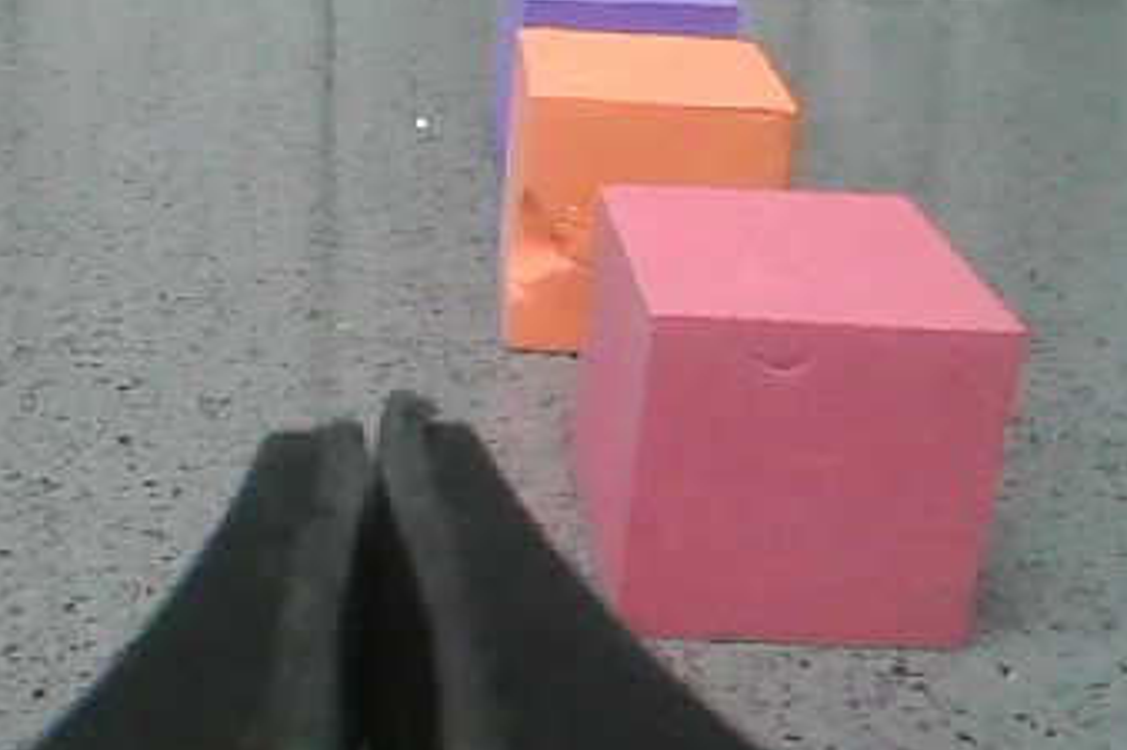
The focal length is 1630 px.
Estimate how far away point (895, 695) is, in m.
0.267
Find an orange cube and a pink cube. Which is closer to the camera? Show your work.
Orange cube: at (611, 111), depth ≈ 35.7 cm
Pink cube: at (798, 371), depth ≈ 26.0 cm
Compare the depths: 26.0 < 35.7
Answer: pink cube
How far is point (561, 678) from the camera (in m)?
0.082
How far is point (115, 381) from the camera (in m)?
0.357
